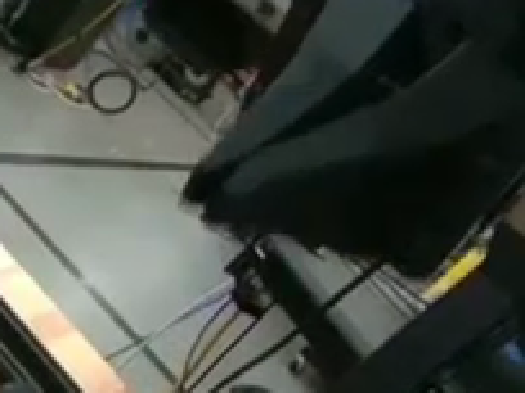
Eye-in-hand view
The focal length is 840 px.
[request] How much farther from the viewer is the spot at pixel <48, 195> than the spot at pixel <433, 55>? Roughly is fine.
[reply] 10 feet
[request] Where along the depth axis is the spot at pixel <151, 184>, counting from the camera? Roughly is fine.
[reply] 14 feet
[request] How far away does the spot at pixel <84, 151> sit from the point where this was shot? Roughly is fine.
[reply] 13 feet
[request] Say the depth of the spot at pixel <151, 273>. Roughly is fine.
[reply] 11 feet
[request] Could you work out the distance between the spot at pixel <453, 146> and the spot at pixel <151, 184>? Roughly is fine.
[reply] 14 feet
